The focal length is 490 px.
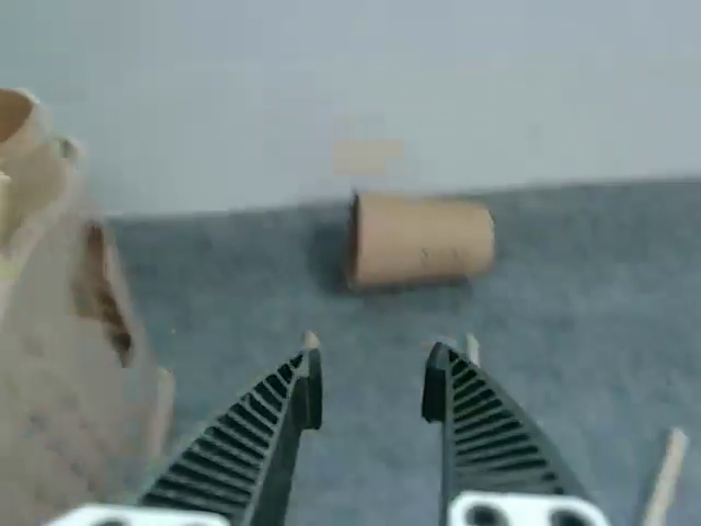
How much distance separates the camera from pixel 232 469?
0.087 metres

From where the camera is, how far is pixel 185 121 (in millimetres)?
386

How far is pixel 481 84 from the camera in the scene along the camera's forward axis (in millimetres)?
388

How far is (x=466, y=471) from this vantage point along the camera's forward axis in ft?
0.279

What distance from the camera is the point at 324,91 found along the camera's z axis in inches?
15.03

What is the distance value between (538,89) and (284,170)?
216 millimetres

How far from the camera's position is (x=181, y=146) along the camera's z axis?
0.398m

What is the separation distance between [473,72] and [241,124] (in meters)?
0.185

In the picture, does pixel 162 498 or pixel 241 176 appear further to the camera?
pixel 241 176

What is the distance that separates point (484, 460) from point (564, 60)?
14.75 inches

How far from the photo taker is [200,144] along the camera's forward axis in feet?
1.305

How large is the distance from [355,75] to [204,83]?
11.3 centimetres

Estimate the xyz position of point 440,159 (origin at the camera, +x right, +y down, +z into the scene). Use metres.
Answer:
(0.065, -0.090, 0.425)

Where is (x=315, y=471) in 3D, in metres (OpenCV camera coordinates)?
(-0.026, 0.111, 0.265)

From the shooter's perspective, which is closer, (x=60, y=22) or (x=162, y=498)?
(x=162, y=498)

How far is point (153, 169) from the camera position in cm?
40.6

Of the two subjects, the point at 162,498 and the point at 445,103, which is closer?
the point at 162,498

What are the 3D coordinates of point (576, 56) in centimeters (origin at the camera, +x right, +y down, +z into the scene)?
(16.2, -15.9, 38.0)

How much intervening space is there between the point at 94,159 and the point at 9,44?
0.095 m

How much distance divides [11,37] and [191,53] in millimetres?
123

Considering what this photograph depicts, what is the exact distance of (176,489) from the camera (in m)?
0.083
